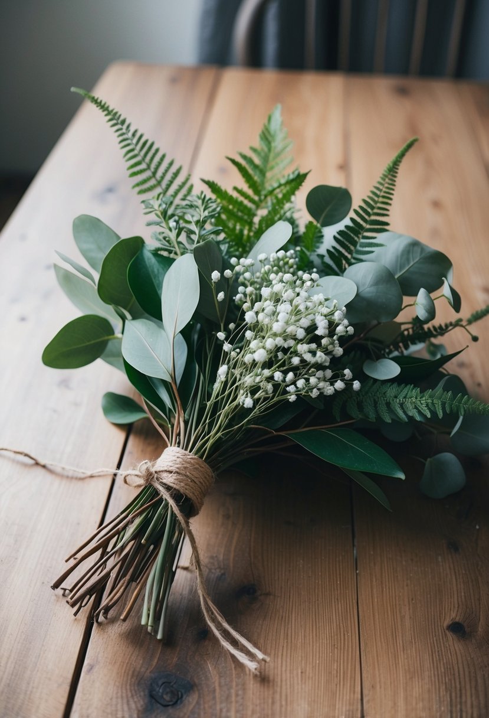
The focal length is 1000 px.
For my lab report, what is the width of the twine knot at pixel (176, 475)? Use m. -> 0.050m wide.
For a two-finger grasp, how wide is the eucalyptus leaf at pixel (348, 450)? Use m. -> Looks like 0.028m.
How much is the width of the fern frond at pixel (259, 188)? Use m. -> Close to 0.076m.
